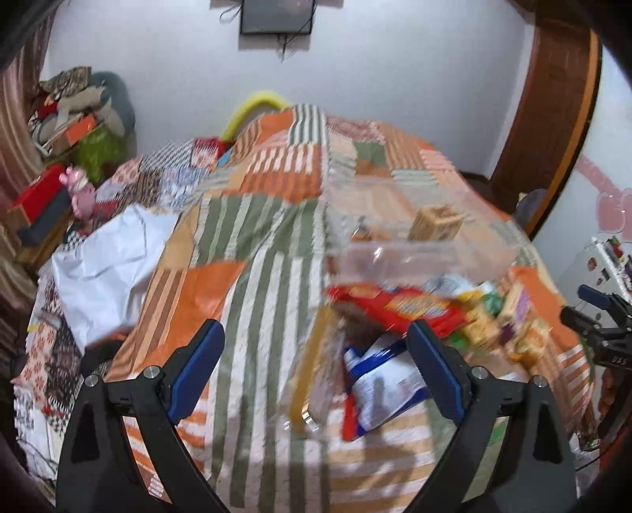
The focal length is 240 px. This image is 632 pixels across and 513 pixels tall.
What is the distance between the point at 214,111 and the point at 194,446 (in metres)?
1.57

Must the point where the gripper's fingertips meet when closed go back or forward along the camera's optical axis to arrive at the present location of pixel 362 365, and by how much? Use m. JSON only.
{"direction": "forward", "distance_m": 0.033}

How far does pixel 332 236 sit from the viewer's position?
0.34 m

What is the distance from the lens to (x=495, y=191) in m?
1.81

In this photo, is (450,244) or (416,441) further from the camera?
(450,244)

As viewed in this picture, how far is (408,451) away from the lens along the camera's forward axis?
13.3 centimetres

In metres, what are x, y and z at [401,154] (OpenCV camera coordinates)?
(0.251, -0.299, 0.651)

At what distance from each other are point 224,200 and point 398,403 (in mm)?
347

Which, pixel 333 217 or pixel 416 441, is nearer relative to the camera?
pixel 416 441

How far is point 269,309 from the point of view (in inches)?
9.71

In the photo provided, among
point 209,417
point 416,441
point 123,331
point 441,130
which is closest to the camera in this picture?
point 416,441

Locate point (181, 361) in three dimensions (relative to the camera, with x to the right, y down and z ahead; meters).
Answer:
(-0.047, 0.037, 0.069)

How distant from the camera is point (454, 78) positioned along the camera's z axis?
1.20 metres

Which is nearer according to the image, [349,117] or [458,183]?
[458,183]

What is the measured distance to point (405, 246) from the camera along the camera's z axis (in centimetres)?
22.1

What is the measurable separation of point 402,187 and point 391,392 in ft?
1.69

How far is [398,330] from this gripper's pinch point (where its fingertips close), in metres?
0.06

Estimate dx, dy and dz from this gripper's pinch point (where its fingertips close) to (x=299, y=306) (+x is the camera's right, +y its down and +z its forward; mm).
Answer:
(-19, 20, 123)

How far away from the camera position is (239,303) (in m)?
0.24

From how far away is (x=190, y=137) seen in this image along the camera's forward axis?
4.186 ft

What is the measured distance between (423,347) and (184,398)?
89mm

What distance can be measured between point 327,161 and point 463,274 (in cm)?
39.5

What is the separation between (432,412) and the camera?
0.520 ft

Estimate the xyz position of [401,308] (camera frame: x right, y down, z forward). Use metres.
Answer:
(0.062, 0.039, 0.169)

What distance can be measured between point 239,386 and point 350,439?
105 millimetres

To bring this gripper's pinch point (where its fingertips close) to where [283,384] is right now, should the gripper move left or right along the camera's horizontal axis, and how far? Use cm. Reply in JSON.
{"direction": "left", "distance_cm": 2.8}

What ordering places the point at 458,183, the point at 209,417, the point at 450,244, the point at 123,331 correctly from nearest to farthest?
the point at 209,417 → the point at 450,244 → the point at 123,331 → the point at 458,183
